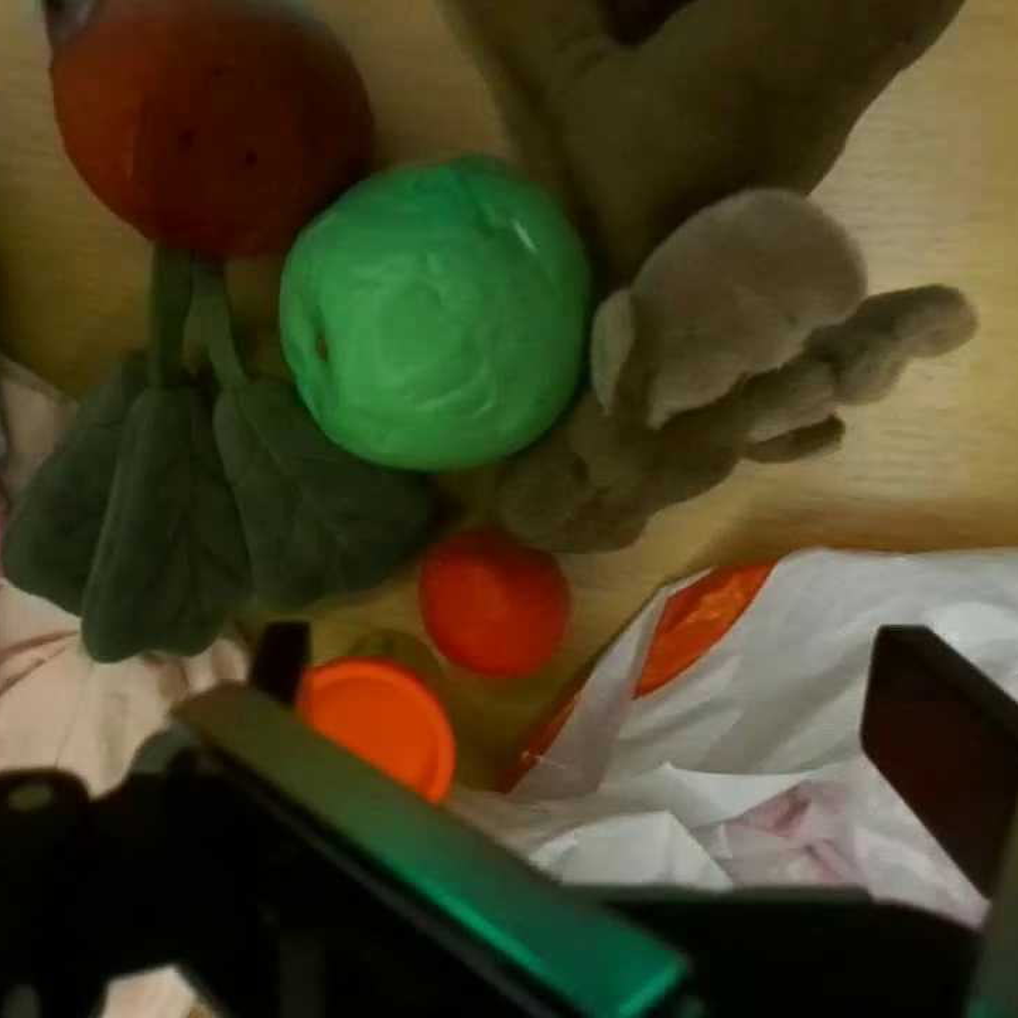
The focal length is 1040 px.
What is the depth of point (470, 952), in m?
0.077
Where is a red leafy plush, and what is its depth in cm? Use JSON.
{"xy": [209, 127], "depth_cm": 25.4}
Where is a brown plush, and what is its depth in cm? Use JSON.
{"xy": [733, 303], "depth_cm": 23.1}
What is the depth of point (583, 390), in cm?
26.5
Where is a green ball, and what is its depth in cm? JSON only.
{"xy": [437, 311], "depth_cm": 23.9}
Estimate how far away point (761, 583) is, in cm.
30.1
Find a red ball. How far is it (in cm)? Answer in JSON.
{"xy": [494, 605], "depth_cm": 29.8}
